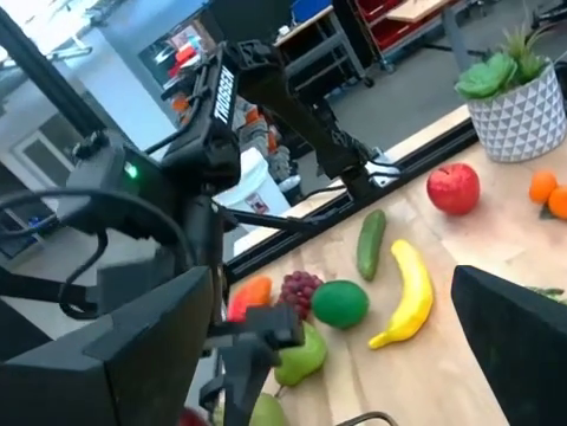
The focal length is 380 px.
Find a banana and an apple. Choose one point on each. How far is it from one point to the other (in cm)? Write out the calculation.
Banana: at (412, 312), depth ≈ 48.6 cm
Apple: at (454, 179), depth ≈ 58.5 cm
Gap across the image ≈ 20.3 cm
Depth gap = 58.5 - 48.6 = 9.9 cm
Distance = √(gap across the image² + depth gap²) = √(20.3² + 9.9²) = 22.6 cm
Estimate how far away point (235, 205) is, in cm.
253.0
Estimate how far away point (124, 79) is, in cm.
485.0
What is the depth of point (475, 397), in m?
0.394
